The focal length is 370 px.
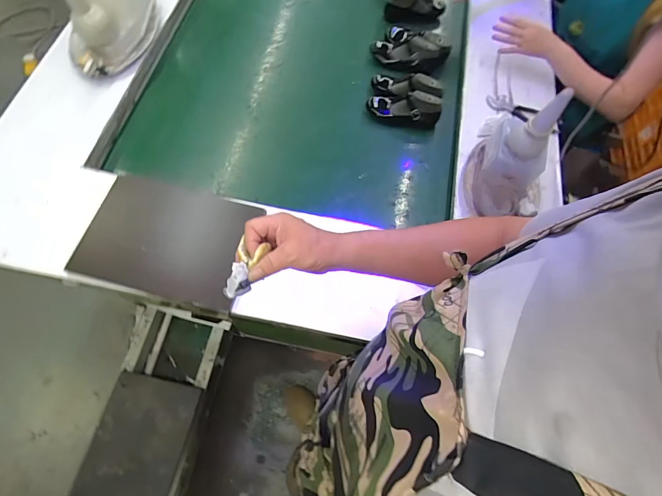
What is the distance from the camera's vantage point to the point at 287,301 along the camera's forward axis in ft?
2.38

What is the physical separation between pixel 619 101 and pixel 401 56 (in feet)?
1.77

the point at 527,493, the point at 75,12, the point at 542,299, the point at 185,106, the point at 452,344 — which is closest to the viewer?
the point at 527,493

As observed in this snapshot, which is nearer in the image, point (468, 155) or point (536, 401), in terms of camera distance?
point (536, 401)

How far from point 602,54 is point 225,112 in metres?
1.11

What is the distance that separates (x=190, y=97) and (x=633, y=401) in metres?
1.29

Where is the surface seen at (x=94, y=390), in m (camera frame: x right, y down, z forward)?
(-0.896, 0.540, 1.392)

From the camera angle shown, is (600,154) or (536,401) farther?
(600,154)

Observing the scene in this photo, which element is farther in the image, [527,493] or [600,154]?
[600,154]

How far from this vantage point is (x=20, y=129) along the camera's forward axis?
0.86m

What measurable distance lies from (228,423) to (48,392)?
674mm

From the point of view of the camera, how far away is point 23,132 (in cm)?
86.2

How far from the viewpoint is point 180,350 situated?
46.53 inches

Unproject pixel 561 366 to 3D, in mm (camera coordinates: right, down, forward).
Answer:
(116, 60, 184)

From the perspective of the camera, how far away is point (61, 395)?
1356mm

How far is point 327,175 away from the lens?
0.94 meters

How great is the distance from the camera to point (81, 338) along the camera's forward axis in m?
1.40

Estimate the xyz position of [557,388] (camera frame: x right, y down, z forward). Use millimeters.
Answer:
(111, 69, 180)

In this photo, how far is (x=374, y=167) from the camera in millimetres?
940

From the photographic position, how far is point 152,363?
116.5 cm

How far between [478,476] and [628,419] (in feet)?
0.25

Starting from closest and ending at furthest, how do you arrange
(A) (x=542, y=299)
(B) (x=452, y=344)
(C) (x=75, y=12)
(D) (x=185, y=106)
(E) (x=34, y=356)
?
(A) (x=542, y=299)
(B) (x=452, y=344)
(C) (x=75, y=12)
(D) (x=185, y=106)
(E) (x=34, y=356)

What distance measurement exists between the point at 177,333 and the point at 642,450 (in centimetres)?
123.8
